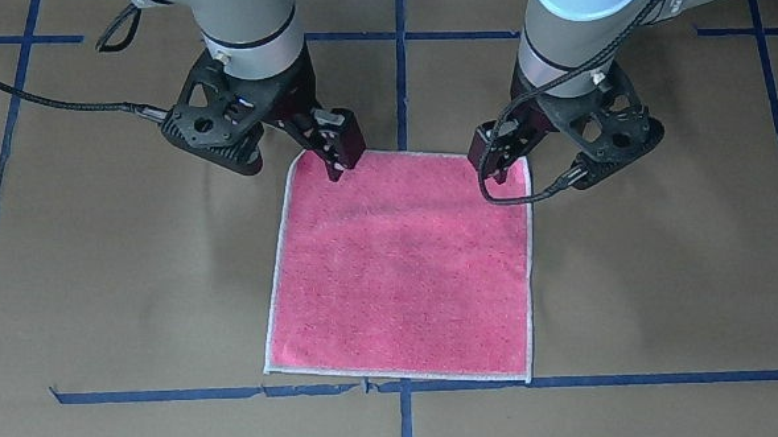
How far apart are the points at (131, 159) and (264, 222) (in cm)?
15.8
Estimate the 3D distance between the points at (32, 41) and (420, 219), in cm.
46.2
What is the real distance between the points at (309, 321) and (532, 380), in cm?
21.4
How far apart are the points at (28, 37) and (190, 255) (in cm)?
32.0
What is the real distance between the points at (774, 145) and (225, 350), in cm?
59.4
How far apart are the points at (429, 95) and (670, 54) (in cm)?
27.1
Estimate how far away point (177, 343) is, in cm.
84.5
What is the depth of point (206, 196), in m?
0.905
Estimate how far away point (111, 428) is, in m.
0.809
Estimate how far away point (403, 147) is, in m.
0.934
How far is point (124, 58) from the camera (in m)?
0.962
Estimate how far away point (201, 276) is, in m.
0.874
